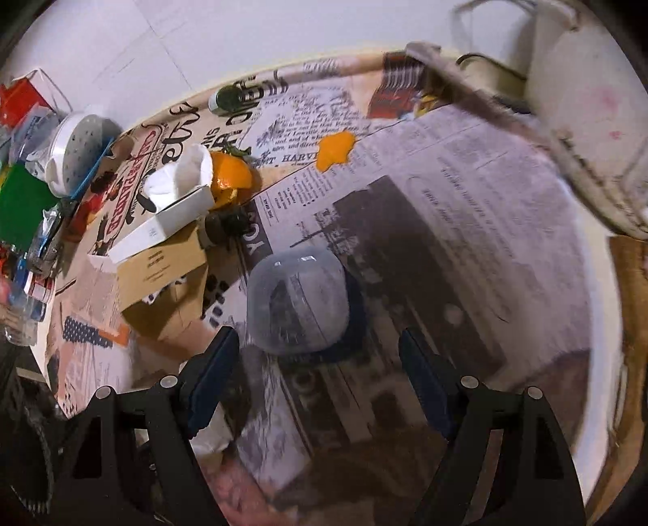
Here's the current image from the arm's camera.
what is distance between the point at (501, 361) and the point at (506, 219)
[cm] Number only.
10.8
Estimate the distance between the camera and the point at (460, 431). [cm] Number only.
5.0
At what distance from the camera does the point at (487, 125) appear? [cm] Number only.
19.1
